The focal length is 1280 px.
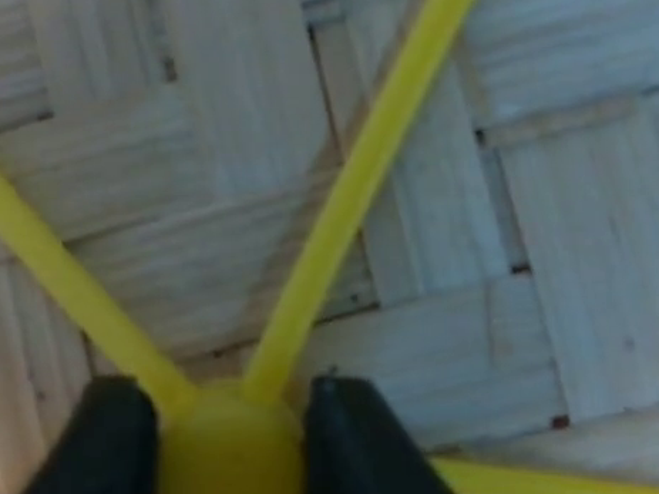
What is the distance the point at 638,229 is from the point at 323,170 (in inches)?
1.20

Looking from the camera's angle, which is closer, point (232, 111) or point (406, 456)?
point (406, 456)

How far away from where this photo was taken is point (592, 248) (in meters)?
0.126

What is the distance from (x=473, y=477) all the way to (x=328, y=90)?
39 millimetres

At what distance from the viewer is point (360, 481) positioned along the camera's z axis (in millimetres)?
97

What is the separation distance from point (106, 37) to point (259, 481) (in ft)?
0.153

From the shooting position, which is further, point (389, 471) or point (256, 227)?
point (256, 227)

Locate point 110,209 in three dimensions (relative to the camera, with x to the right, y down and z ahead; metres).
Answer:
(-0.022, -0.004, 0.127)

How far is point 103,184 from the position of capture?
0.416 ft

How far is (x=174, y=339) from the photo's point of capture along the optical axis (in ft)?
0.408

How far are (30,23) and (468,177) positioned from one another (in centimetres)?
4.7

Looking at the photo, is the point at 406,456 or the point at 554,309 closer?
the point at 406,456

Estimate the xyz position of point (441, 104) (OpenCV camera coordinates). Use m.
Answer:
(0.011, -0.014, 0.127)

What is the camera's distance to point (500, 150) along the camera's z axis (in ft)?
0.418

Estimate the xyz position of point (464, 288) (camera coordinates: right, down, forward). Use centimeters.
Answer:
(1.3, 0.4, 12.6)

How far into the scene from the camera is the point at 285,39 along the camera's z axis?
0.128 metres

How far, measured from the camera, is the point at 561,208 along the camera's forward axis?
0.416 feet

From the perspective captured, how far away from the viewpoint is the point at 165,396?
121mm

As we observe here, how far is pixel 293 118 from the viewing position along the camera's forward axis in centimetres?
12.7

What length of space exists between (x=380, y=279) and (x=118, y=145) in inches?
1.15
